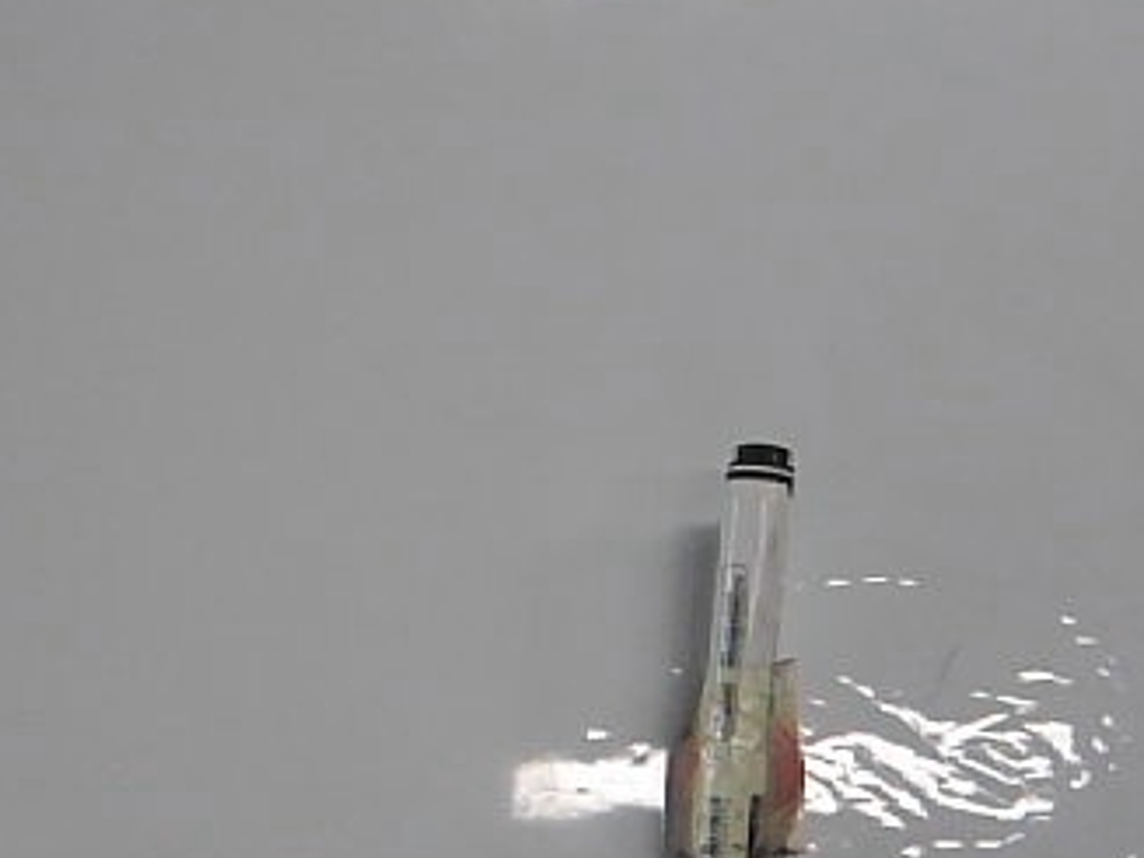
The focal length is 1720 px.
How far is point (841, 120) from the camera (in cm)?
43.6
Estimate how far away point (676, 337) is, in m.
0.425
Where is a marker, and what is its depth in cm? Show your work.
Location: (736, 789)
Edges: (680, 752), (799, 752)
Size in pixels = 799 - 680 = 119 px
True size ≈ 2.7 cm
Distance from the camera = focal length × true size / size in pixels = 1720 × 2.7 / 119 = 39.0 cm
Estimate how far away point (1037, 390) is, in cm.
42.4
